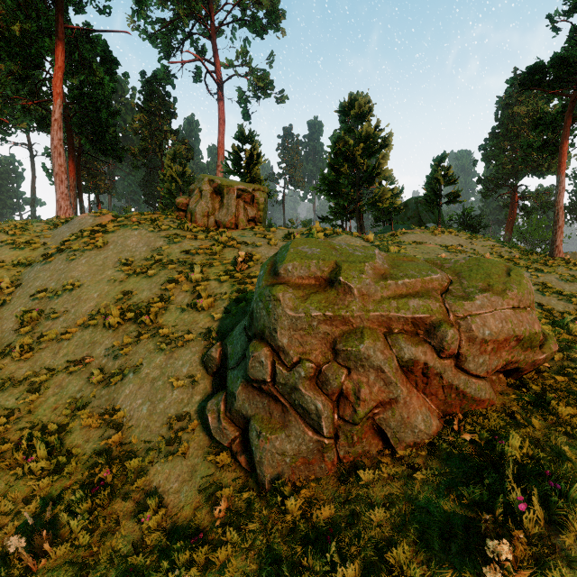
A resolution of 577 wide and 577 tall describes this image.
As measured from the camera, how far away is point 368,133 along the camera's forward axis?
1956 cm

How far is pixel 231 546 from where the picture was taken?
13.6 ft

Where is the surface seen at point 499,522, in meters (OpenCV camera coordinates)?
(2.51, 2.78, 3.43)

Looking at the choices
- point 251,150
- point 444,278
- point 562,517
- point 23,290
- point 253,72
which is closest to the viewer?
point 562,517

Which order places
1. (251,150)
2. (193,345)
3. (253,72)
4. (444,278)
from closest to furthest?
(444,278) < (193,345) < (251,150) < (253,72)

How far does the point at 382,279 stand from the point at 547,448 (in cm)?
327

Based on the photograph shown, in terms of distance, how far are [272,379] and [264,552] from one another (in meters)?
2.29

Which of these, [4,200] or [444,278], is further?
[4,200]

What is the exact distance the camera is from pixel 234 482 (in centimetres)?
490

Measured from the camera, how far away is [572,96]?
20859 millimetres

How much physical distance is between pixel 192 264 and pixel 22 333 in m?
5.17

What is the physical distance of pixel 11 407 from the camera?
6777 mm

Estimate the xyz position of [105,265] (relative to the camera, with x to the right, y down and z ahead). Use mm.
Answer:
(-6648, -833, 10453)

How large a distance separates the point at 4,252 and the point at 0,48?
2344 centimetres

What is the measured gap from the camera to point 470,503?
376 centimetres

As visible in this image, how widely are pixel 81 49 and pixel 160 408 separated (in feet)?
109

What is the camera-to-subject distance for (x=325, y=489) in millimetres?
4441

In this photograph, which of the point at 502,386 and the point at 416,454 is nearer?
the point at 416,454

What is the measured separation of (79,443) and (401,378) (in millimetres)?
6492

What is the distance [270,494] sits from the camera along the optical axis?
4.53 meters

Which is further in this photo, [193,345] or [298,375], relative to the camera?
[193,345]

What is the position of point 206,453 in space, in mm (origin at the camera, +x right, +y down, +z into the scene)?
(-1526, 3077, 5395)

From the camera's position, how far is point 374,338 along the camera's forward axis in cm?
431
